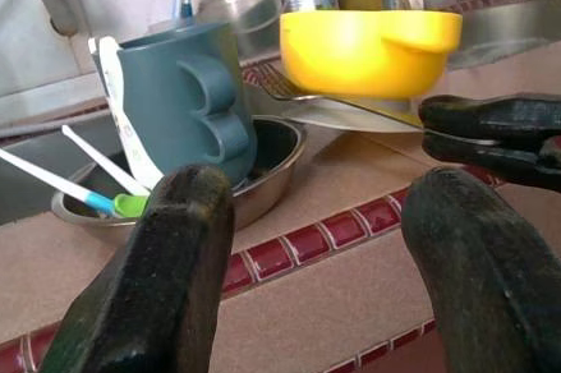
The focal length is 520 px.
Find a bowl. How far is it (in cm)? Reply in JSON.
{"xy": [376, 54], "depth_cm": 28.0}
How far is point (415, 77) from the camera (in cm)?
28.6
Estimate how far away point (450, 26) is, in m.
0.261
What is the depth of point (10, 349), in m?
0.211
